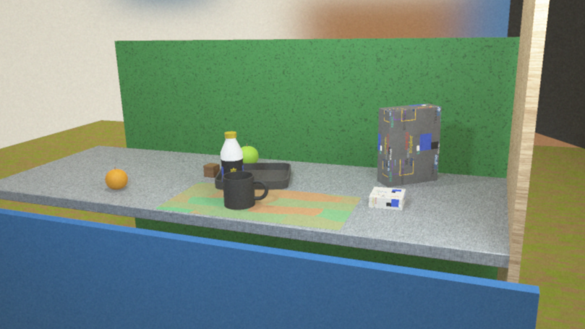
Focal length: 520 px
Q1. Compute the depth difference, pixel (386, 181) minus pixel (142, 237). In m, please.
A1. 0.56

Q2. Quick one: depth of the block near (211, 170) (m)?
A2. 1.54

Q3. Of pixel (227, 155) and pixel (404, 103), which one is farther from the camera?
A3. pixel (404, 103)

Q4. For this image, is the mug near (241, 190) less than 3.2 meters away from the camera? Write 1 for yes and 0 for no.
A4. 1

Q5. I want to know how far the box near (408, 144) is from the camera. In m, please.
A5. 1.41

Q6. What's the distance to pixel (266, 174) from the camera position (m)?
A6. 1.55

